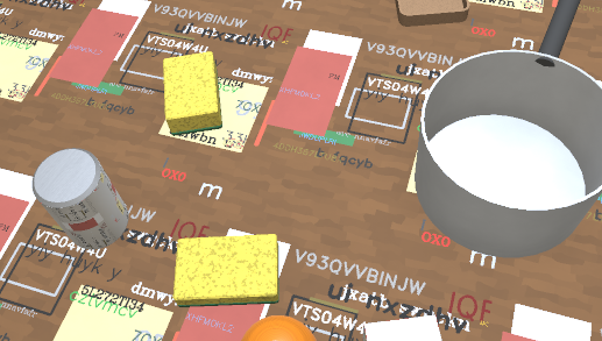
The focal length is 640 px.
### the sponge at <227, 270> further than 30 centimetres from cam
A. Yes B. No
A

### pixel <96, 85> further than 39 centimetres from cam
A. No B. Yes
B

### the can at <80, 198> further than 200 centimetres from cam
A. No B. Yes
A

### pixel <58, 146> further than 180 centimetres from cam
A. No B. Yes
A

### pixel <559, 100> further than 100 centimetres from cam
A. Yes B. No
B

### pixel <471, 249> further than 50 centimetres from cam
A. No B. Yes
B

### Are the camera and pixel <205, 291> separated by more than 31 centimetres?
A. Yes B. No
A

